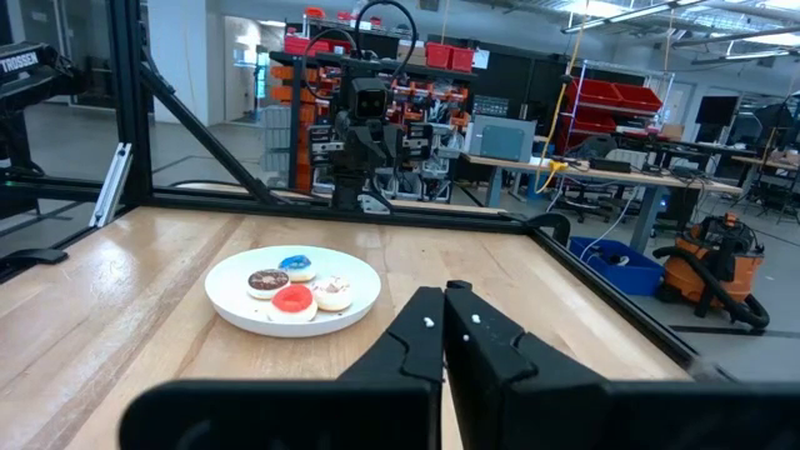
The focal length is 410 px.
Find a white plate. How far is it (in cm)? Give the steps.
Location: (243, 310)
Endpoints: (206, 291), (379, 291)
Size in pixels = 379 − 206 = 173 px
Actual size ≈ 18.6 cm
Distance = focal length × actual size / size in pixels = 410 × 18.6 / 173 = 44.1 cm
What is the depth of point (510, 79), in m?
3.999
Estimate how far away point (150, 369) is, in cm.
33.4
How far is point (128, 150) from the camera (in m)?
0.672
